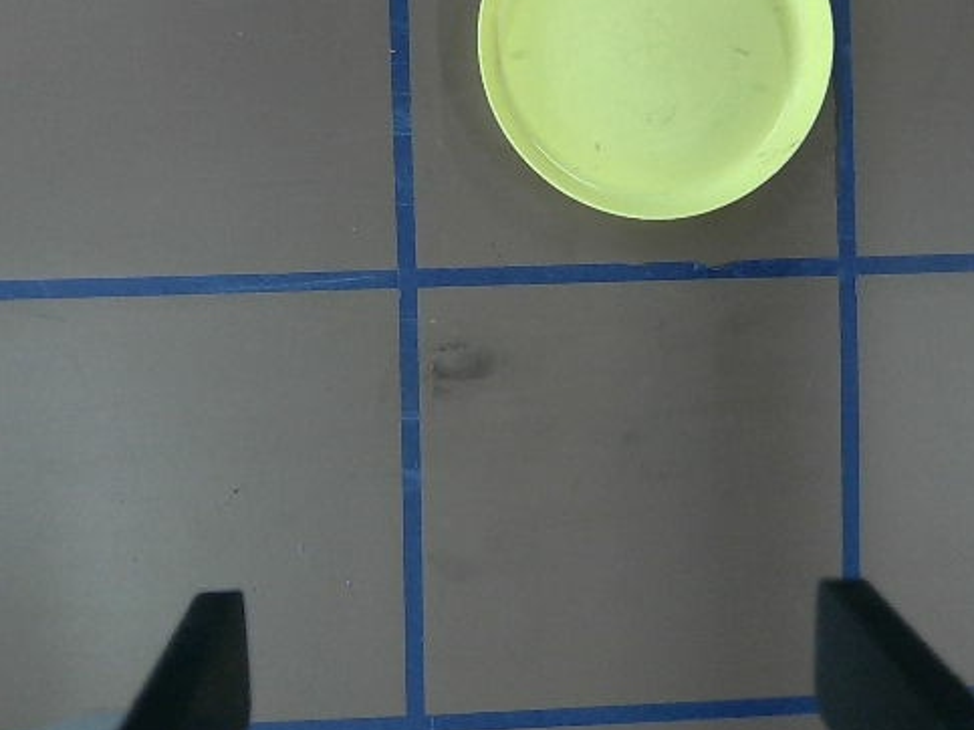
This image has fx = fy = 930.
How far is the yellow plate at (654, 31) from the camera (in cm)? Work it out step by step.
Real size ≈ 18.5 cm
Edge pixels: (478, 39), (831, 39)
Size in the image = 831 − 478 = 353 px
Depth = focal length × real size / size in the image = 930 × 18.5 / 353 = 48.7 cm
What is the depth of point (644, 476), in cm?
50.5
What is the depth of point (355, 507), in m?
0.498
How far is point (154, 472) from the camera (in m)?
0.493
